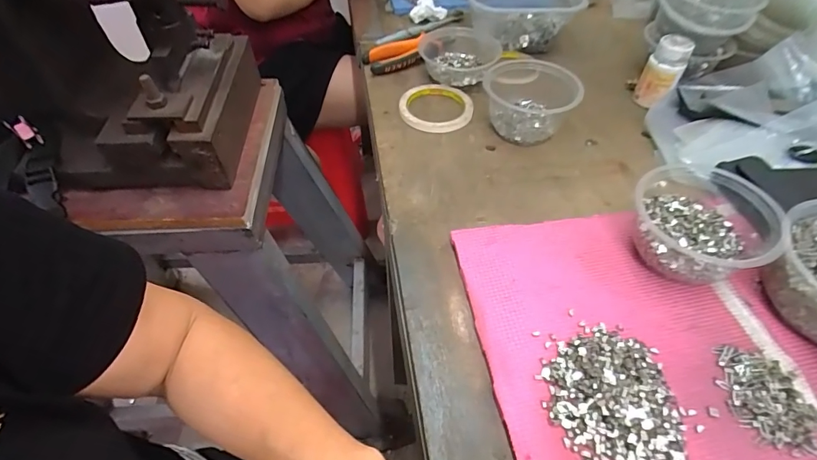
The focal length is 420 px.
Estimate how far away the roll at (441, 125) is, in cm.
57.1
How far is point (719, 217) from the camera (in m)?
0.355
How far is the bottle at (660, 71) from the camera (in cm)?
55.7
